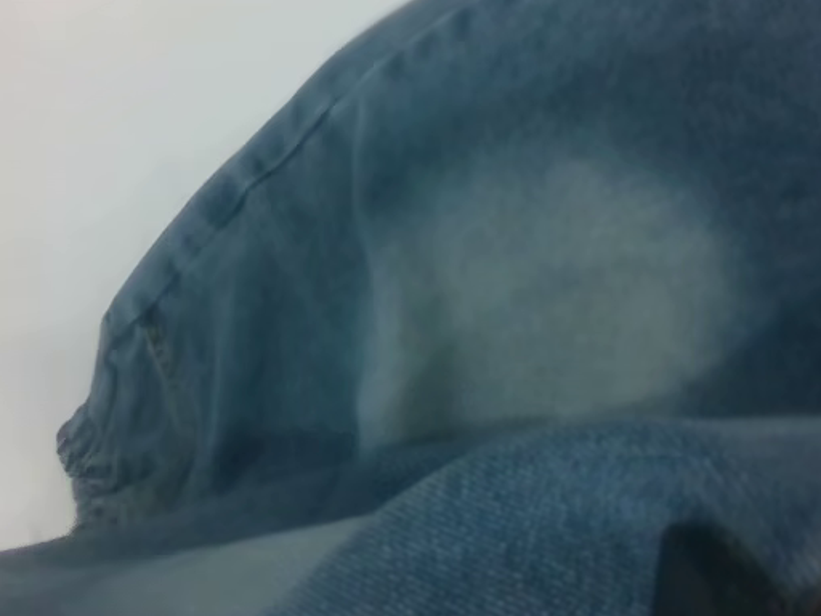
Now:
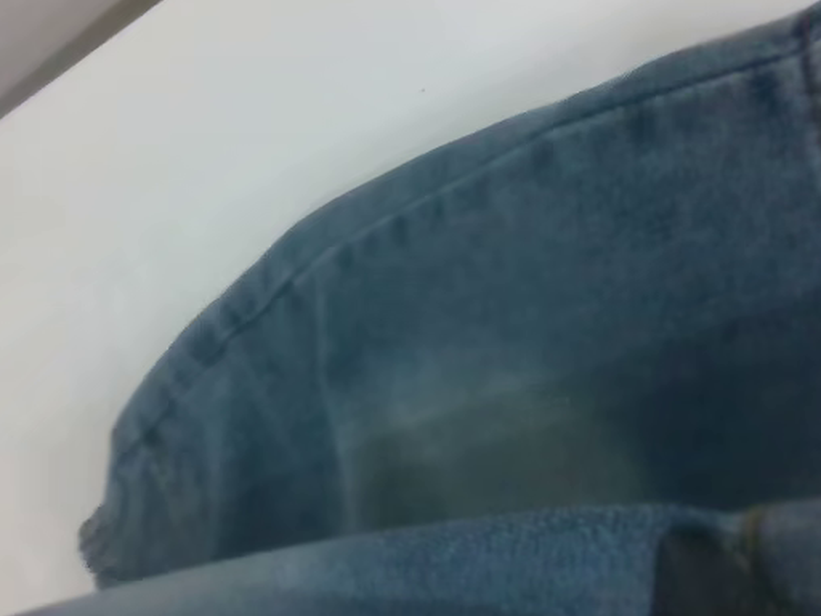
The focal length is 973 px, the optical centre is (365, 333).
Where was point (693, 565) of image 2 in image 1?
on the gripper
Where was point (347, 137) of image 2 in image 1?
out of view
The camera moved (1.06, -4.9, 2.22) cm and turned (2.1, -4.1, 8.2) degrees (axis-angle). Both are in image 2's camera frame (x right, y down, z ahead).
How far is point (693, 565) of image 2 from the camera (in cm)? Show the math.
Match in image 1: it moves with the camera, so can't triangulate
Estimated depth ~ 11.2 cm
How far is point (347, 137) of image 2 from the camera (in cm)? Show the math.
Match in image 1: out of view, so can't triangulate
Estimated depth ~ 35.5 cm
